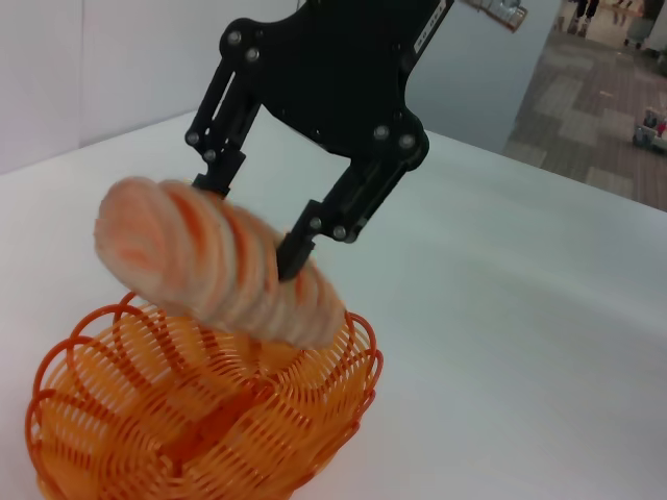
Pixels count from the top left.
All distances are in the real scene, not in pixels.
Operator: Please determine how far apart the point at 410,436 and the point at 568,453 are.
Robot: about 0.091 m
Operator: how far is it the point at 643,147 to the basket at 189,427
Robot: about 3.870 m
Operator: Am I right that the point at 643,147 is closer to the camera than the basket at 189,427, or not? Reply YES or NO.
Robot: NO
